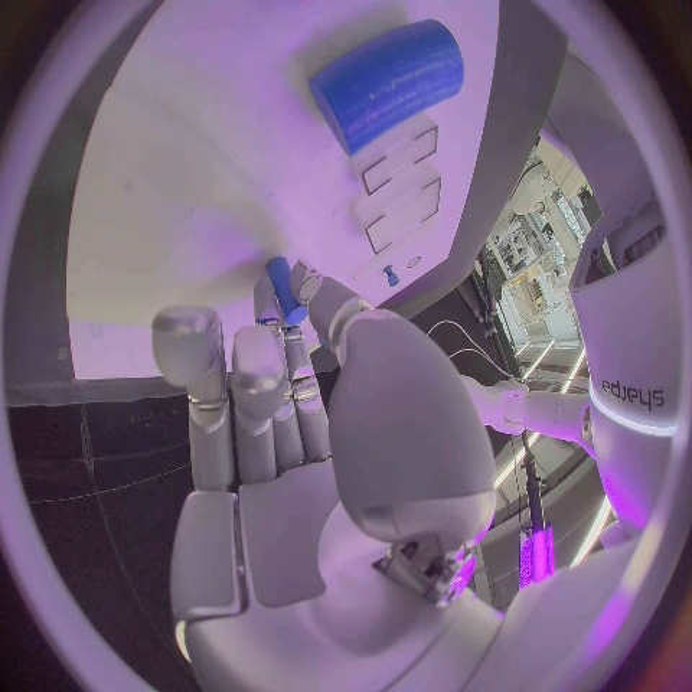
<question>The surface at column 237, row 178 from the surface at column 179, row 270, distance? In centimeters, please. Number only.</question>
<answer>6.0</answer>
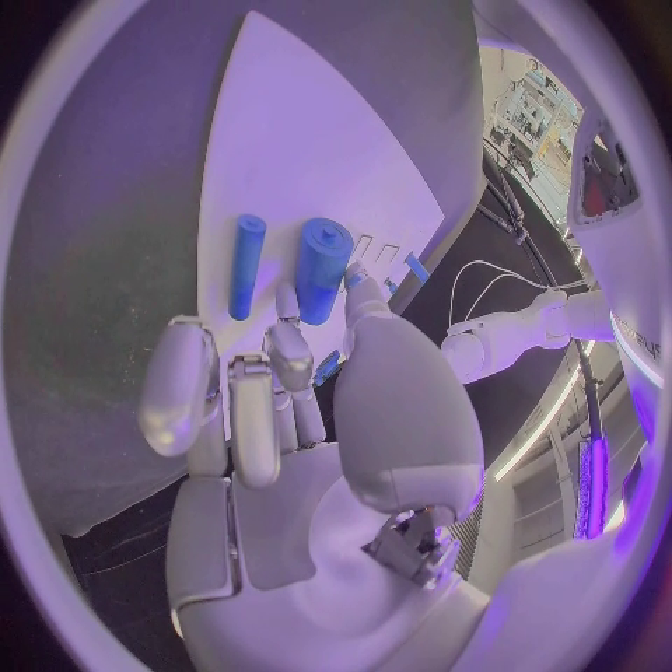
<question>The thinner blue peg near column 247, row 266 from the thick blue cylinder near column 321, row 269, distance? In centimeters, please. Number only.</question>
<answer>4.3</answer>
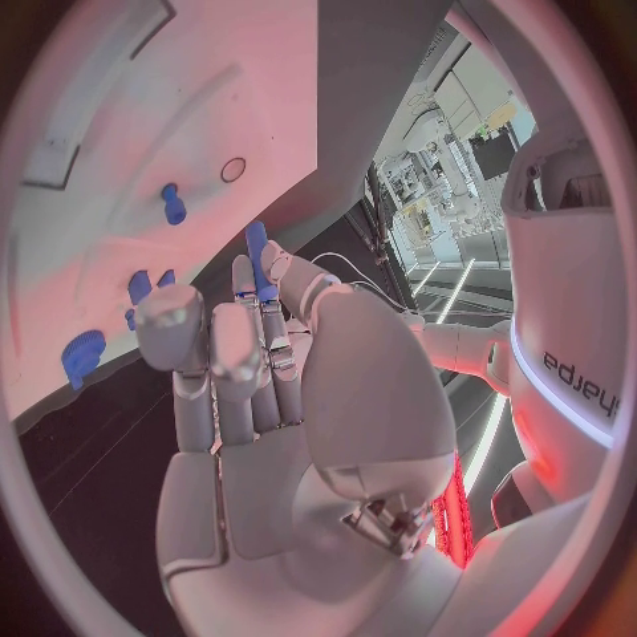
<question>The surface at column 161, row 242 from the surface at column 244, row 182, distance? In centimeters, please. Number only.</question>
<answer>9.0</answer>
